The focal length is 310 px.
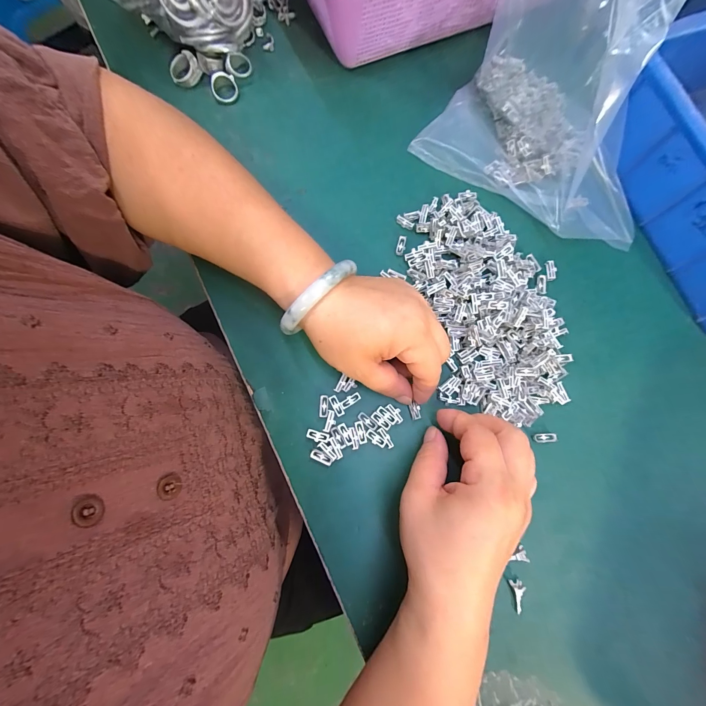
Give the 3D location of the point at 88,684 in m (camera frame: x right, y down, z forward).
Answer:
(-0.107, 0.135, 0.127)

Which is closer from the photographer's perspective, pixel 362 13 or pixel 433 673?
pixel 433 673

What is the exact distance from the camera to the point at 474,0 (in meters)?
0.28

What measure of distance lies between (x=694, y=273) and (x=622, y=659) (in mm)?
292

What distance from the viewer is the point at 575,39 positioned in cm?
27.7

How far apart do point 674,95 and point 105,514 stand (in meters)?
0.45

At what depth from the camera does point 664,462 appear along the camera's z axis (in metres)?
0.24

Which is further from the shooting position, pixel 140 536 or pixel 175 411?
pixel 175 411

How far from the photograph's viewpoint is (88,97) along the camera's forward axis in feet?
0.61

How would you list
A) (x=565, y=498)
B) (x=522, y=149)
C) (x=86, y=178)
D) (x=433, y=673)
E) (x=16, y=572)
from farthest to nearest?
(x=522, y=149) > (x=565, y=498) > (x=86, y=178) > (x=433, y=673) > (x=16, y=572)

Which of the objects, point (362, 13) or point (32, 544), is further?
point (362, 13)

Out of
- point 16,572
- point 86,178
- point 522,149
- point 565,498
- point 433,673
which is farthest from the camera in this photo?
point 522,149

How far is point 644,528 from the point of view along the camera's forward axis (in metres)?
0.23

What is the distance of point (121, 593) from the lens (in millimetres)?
146

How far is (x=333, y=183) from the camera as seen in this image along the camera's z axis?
0.28 metres

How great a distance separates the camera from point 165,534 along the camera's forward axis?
6.66 inches

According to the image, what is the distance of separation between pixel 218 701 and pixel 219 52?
46.6cm

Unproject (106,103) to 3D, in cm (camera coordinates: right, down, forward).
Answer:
(-15.1, -15.3, 19.2)

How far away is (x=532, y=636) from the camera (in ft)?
0.70

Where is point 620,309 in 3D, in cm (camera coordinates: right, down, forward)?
(22.5, -3.6, 26.3)

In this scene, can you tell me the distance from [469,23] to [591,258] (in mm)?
259

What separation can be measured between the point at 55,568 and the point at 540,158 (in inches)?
16.72

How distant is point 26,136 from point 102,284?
7.7cm
